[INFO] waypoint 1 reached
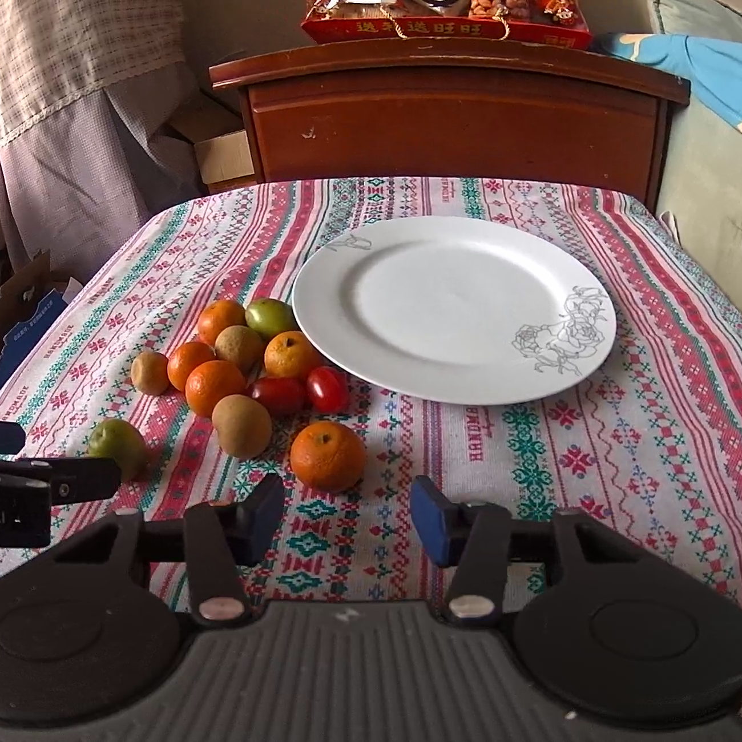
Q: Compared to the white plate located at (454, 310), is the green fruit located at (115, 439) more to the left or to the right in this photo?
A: Left.
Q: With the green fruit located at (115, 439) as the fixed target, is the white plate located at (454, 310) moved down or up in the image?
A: Down.
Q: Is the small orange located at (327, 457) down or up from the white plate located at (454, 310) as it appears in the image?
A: Down.
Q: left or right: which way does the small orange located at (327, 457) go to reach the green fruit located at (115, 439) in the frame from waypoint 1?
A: Left.
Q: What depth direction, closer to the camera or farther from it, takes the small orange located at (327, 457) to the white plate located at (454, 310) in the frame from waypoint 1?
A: Farther.
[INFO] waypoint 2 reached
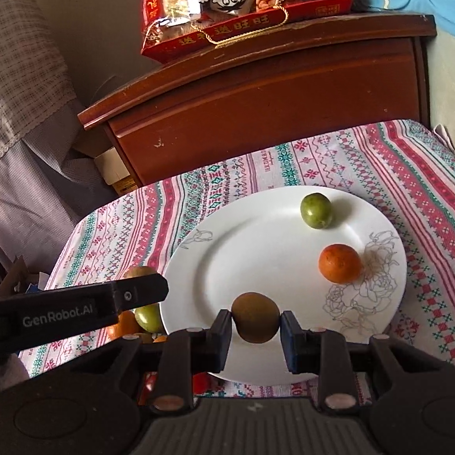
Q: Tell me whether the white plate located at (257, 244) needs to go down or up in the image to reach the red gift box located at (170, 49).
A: Up.
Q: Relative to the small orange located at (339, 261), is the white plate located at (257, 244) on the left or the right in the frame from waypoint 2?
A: Left.
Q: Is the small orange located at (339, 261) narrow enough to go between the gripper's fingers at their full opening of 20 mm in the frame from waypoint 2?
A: No.
